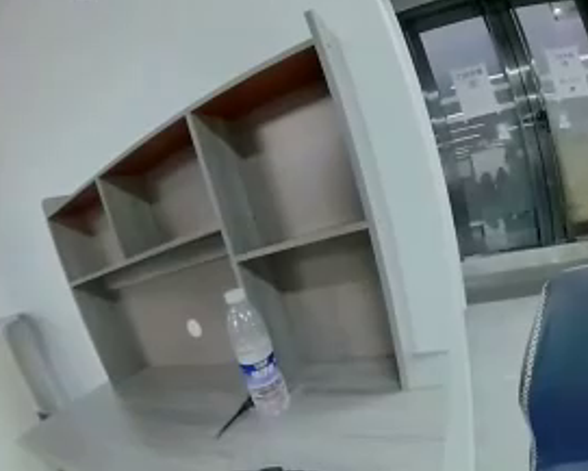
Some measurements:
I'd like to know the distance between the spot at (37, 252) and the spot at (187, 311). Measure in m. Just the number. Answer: 0.798
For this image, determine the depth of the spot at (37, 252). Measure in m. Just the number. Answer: 1.107
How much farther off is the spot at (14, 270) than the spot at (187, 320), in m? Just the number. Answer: 0.427
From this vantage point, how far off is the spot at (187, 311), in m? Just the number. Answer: 0.823
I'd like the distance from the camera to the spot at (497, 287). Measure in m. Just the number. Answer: 2.656
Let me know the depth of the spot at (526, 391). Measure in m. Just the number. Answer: 0.459
